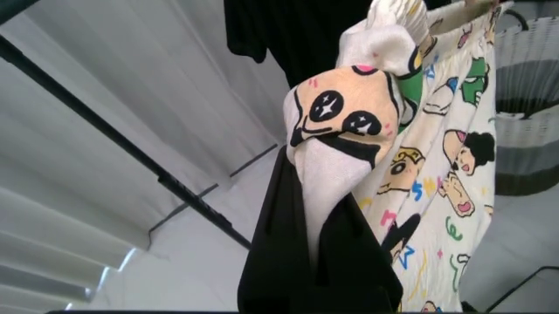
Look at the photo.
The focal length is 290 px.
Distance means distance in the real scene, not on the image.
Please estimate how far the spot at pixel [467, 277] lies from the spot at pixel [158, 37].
139.6 cm.

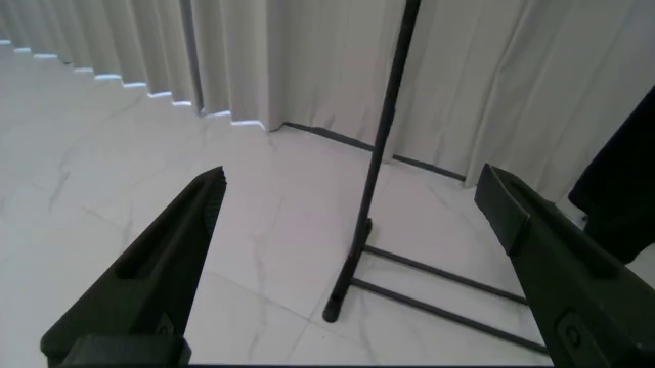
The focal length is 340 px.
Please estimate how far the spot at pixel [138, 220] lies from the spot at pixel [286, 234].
47.5 cm.

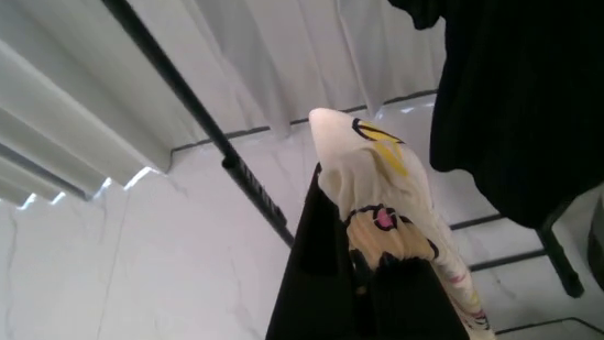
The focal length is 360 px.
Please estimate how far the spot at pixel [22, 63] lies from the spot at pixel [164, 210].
69.3 cm.

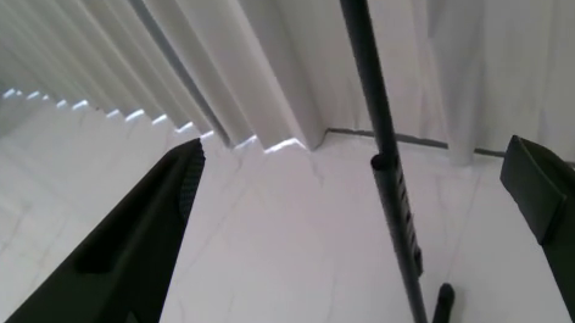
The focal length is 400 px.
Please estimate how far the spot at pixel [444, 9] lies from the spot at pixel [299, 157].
77.0 cm.

